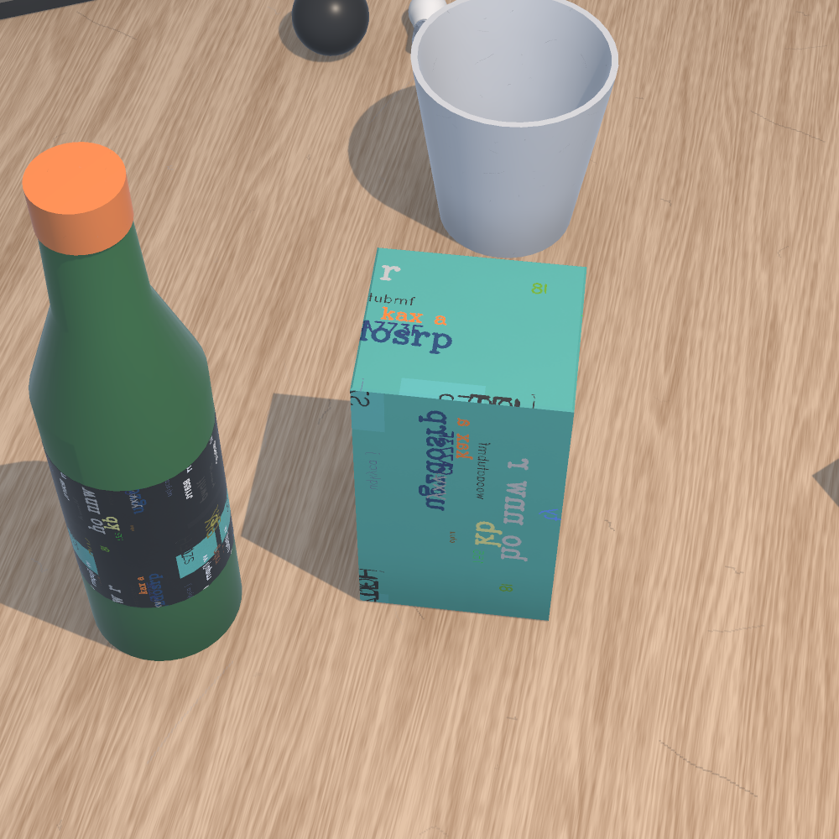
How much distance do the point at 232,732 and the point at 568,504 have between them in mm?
169

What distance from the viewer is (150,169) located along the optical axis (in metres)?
0.819

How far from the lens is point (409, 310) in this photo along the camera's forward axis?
1.912ft

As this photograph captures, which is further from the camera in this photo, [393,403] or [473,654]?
[473,654]

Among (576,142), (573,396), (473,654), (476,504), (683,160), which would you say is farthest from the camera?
(683,160)

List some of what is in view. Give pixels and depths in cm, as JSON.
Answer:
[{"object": "bottle", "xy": [127, 419], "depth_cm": 53.8}, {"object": "box", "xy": [464, 429], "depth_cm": 57.2}]

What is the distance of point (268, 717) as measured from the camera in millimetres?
638

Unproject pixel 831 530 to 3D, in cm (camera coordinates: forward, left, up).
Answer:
(69.1, -17.0, -4.6)

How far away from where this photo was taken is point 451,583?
65.0 cm

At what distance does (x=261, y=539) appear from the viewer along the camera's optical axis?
0.687 m

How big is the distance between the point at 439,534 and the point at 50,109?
0.354 m

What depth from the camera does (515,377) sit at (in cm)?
56.5

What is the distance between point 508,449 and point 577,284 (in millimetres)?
64

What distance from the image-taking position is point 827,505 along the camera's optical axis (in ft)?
2.292

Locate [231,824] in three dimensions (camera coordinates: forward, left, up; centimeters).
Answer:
(61.2, 6.9, -14.8)

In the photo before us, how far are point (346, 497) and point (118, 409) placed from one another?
0.181 meters

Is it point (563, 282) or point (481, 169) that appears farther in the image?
point (481, 169)

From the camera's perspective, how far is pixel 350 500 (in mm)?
699
